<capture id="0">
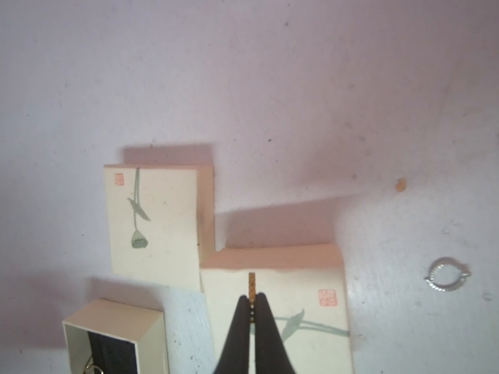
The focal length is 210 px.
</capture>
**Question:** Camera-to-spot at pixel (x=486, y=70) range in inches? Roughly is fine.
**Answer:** 4

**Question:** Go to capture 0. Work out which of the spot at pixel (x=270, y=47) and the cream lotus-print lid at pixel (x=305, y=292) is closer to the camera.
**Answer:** cream lotus-print lid at pixel (x=305, y=292)

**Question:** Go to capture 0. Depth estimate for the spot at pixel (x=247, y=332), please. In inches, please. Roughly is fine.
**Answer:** 3

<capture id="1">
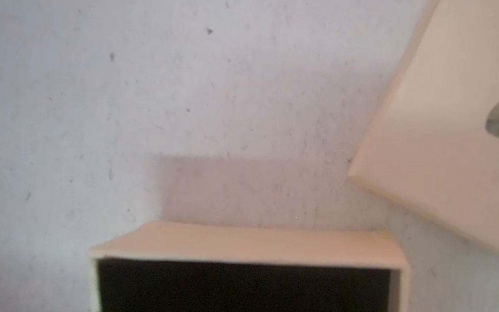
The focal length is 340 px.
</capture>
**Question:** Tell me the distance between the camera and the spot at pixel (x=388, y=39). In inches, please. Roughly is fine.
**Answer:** 4

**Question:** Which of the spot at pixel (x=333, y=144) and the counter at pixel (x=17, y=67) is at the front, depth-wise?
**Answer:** spot at pixel (x=333, y=144)

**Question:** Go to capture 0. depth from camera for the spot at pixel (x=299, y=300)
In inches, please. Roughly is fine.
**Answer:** 5

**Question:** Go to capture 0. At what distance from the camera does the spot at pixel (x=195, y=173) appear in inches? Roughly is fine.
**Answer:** 6

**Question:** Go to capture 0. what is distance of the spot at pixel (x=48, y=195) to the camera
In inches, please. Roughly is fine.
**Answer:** 9

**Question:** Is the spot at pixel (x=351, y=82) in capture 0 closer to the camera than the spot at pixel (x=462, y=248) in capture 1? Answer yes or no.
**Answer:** No.

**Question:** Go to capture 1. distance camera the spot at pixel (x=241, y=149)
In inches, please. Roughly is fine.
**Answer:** 5

